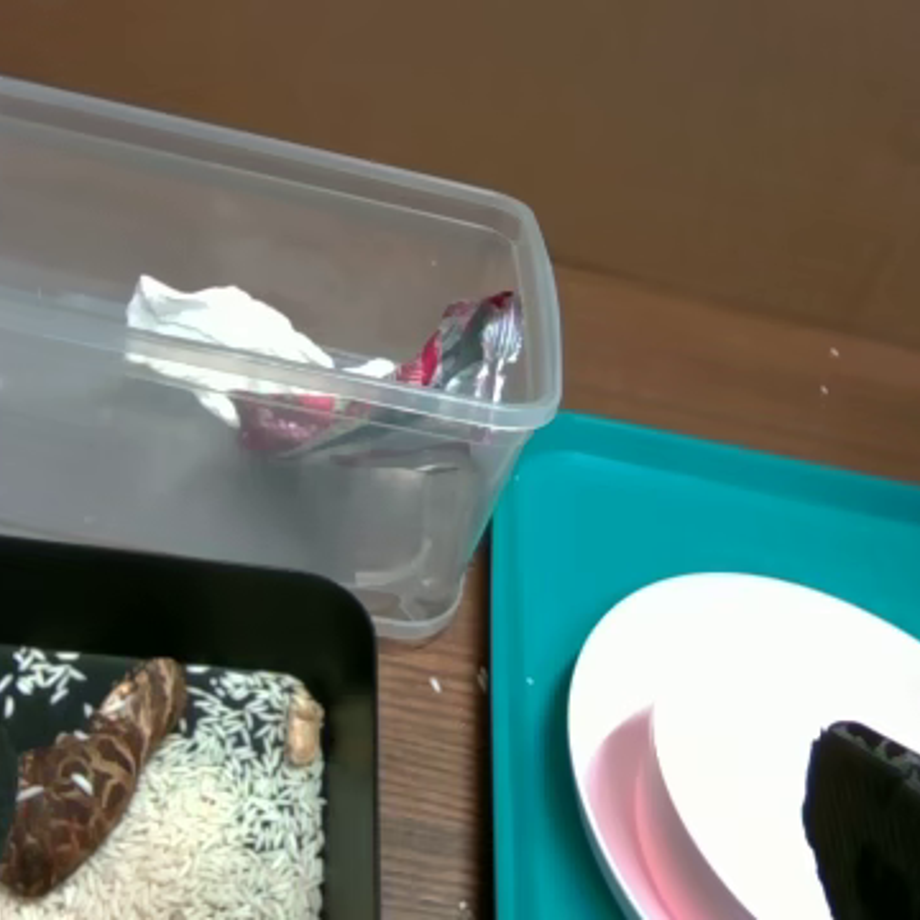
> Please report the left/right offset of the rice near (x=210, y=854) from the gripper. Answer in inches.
2.2 to the left
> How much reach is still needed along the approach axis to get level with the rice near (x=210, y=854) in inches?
3.3
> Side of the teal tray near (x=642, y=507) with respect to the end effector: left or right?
right
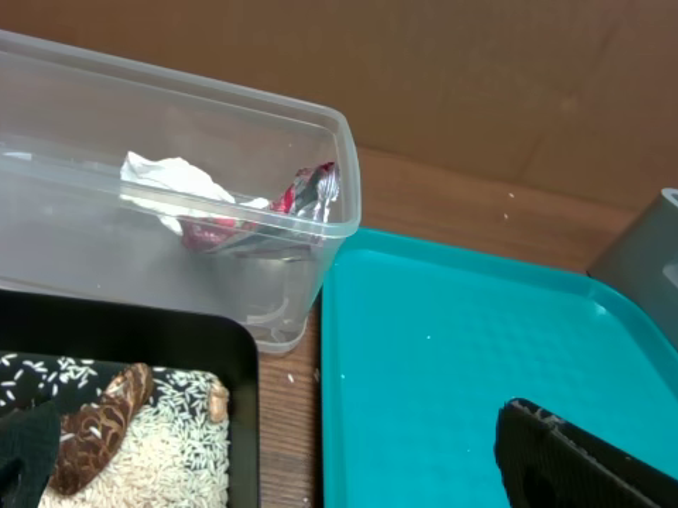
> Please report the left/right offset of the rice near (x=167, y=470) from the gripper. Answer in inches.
2.2 to the left
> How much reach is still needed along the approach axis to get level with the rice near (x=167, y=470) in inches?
3.4
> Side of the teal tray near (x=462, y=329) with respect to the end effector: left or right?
right
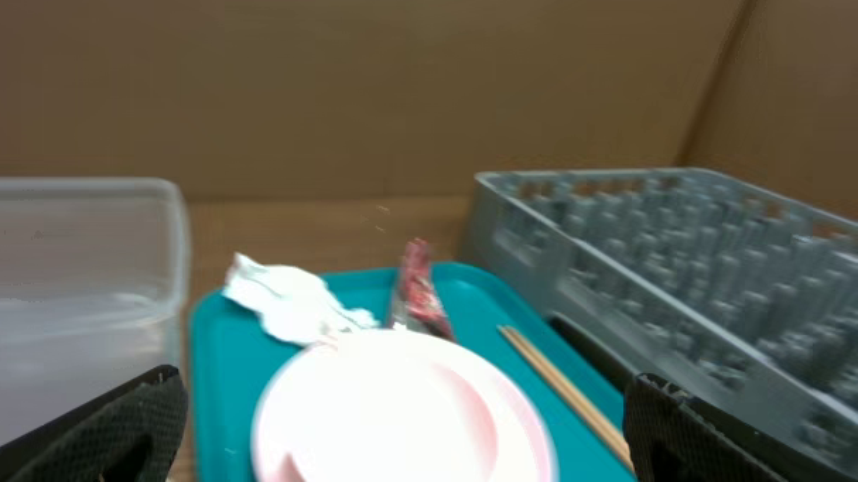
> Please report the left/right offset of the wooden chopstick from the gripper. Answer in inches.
5.7 to the right
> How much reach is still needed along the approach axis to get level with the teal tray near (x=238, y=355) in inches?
8.0
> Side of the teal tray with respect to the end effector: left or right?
left
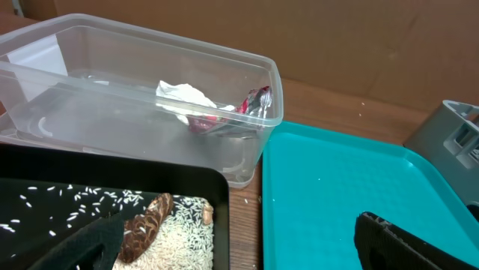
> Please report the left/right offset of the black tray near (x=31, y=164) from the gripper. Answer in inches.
8.2 to the left
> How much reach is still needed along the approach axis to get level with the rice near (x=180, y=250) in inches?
3.4
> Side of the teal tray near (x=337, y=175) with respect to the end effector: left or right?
right
